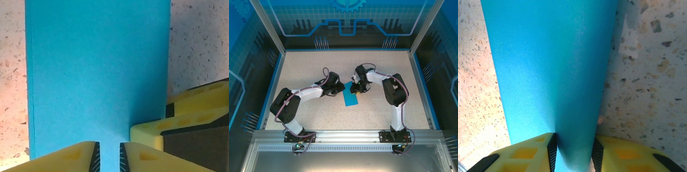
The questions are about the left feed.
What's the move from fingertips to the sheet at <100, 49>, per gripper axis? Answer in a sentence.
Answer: Measured from the fingertips in the gripper frame, the sheet at <100, 49> lies 0.3 inches to the left, 0.2 inches up and 2.9 inches forward.
